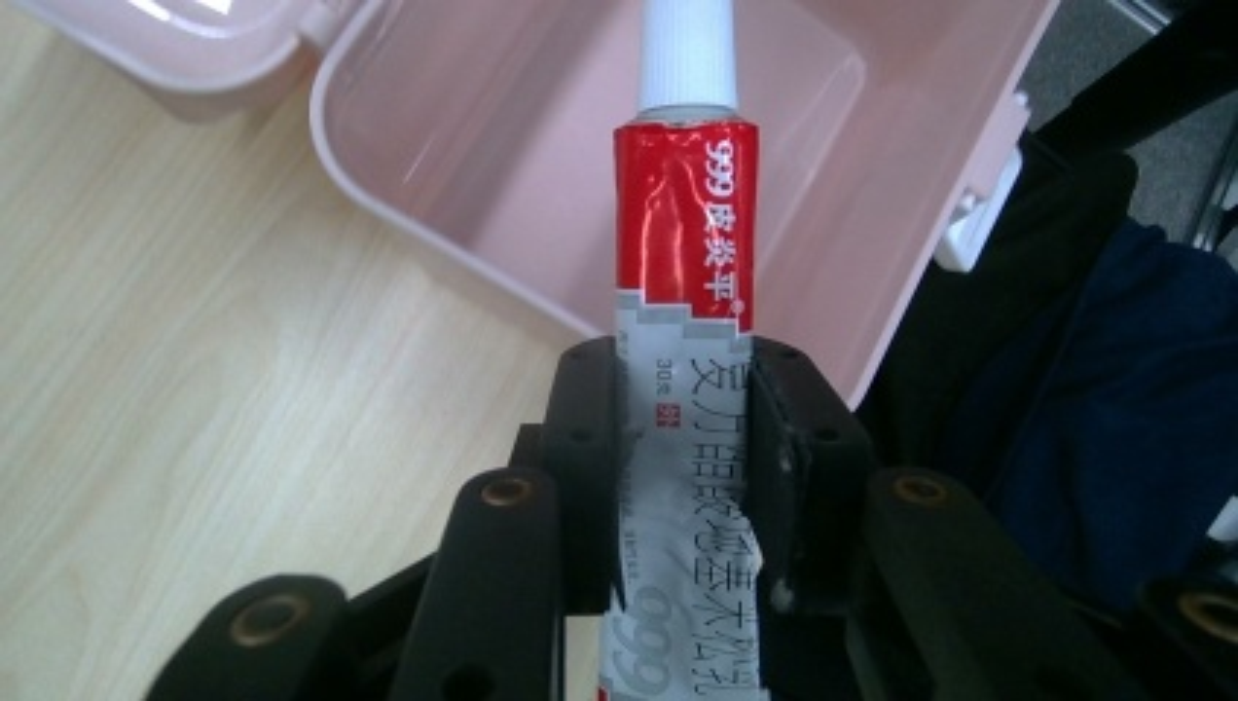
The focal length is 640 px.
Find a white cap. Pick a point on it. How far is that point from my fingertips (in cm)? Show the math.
Where the fingertips would meet: pixel (673, 393), depth ≈ 11.4 cm
White cap: pixel (687, 54), depth ≈ 9.5 cm
Forward = object depth - fingertip depth = 9.5 - 11.4 = -1.9 cm
Right of the fingertips ≈ 0.1 cm
Down from the fingertips ≈ -5.2 cm
Distance = √(forward² + right² + down²) = √((-1.9)² + 0.1² + (-5.2)²) = 5.5 cm
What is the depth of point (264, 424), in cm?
26.2
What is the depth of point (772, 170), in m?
0.300
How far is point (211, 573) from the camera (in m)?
0.256
